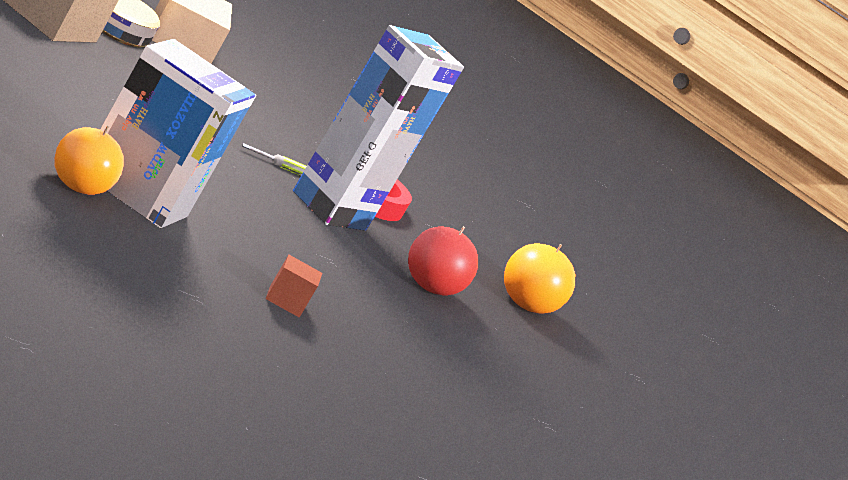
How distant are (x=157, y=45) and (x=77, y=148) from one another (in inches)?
5.42

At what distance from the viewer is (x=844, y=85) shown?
388.5 centimetres

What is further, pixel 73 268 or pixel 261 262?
pixel 261 262

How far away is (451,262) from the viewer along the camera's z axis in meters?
2.61

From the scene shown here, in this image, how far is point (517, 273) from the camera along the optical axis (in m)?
2.73

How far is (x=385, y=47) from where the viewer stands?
262.4 centimetres

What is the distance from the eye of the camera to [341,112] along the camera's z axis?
265.8 centimetres

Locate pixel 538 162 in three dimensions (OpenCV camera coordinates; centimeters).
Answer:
(16.0, -10.8, 331.2)

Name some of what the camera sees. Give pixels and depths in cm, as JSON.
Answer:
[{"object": "cube", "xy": [294, 286], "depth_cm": 237.9}, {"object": "can", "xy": [132, 23], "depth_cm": 281.2}]

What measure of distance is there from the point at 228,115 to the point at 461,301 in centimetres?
43.4

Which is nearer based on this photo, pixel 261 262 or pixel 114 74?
pixel 261 262

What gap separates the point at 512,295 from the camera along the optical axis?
2743 mm

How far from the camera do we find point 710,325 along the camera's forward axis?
308.2 cm

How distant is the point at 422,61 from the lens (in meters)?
2.59

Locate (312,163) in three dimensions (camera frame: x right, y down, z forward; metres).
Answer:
(-0.126, -0.086, 2.679)

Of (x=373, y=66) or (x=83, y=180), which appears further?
(x=373, y=66)

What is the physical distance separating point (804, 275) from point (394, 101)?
1.12 m

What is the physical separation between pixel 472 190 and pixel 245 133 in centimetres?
38.5
